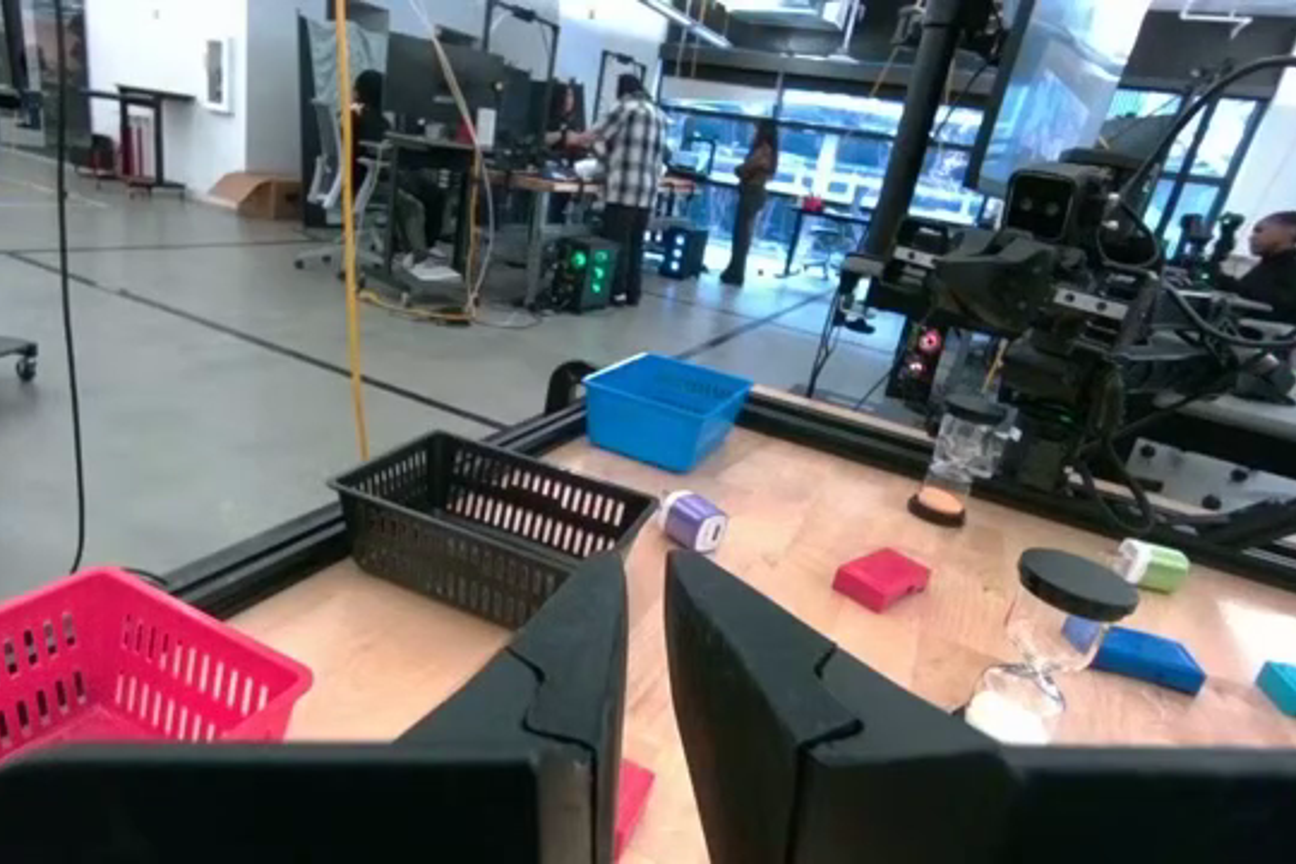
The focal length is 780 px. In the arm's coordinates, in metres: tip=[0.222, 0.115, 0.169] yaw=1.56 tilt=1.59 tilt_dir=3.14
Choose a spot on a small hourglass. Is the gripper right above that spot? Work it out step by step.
Small hourglass: pixel (1076, 598)
Spot straight below the gripper: below the image
Offset right in the image ≈ 0.212 m
Offset up in the image ≈ 0.184 m
Image right, in the arm's axes = (cos(yaw), sin(yaw)) = (cos(1.56), sin(1.56)) = (0.011, 1.000)
Image up, in the arm's axes = (-sin(yaw), cos(yaw)) = (-1.000, 0.011)
Move = offset right × image right + offset up × image up = 0.212 × (0.011, 1.000) + 0.184 × (-1.000, 0.011) = (-0.182, 0.214) m
New position = tip + move = (0.222, 0.115) + (-0.182, 0.214) = (0.040, 0.329) m
Length of the move = √((-0.182)² + 0.214²) = 0.281 m
Lined up (within 0.02 m)? 0.281 ≥ 0.02, so no
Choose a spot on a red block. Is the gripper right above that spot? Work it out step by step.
Red block: pixel (879, 577)
Spot straight below the gripper: below the image
Offset right in the image ≈ 0.205 m
Offset up in the image ≈ 0.336 m
Image right, in the arm's axes = (cos(yaw), sin(yaw)) = (cos(1.56), sin(1.56)) = (0.011, 1.000)
Image up, in the arm's axes = (-sin(yaw), cos(yaw)) = (-1.000, 0.011)
Move = offset right × image right + offset up × image up = 0.205 × (0.011, 1.000) + 0.336 × (-1.000, 0.011) = (-0.334, 0.209) m
New position = tip + move = (0.222, 0.115) + (-0.334, 0.209) = (-0.112, 0.324) m
Length of the move = √((-0.334)² + 0.209²) = 0.394 m
Lined up (within 0.02 m)? 0.394 ≥ 0.02, so no
